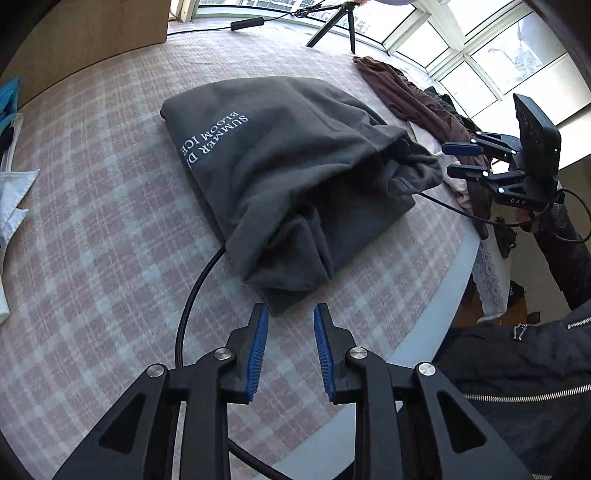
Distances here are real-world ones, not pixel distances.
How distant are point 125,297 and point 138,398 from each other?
9.2 centimetres

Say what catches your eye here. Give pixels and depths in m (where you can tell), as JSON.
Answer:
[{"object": "checked cloth", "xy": [92, 229]}, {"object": "grey sweatshirt", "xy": [288, 162], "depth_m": 0.158}, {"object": "black cable", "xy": [192, 295]}, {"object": "brown garment", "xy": [402, 92], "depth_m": 0.354}]

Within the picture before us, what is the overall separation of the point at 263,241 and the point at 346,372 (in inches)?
3.53

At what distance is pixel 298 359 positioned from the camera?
0.154 meters

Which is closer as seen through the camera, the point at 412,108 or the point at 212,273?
the point at 212,273

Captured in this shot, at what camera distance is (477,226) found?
39.5 centimetres

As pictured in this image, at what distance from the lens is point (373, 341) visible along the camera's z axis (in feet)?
0.617

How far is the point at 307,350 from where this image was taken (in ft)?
0.524

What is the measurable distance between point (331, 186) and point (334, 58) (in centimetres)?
40.9

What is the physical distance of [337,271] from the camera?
0.191 m

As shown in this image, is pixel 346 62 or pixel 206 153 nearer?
pixel 206 153

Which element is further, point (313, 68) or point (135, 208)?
point (313, 68)

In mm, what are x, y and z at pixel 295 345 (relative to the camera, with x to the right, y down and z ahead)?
(2, 71, 157)

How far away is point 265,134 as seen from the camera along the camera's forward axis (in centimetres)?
15.9

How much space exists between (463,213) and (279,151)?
408 millimetres

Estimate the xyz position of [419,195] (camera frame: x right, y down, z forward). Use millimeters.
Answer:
(193, -81, 299)

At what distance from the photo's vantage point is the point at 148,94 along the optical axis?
0.165 m

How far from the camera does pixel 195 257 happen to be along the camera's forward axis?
0.147m
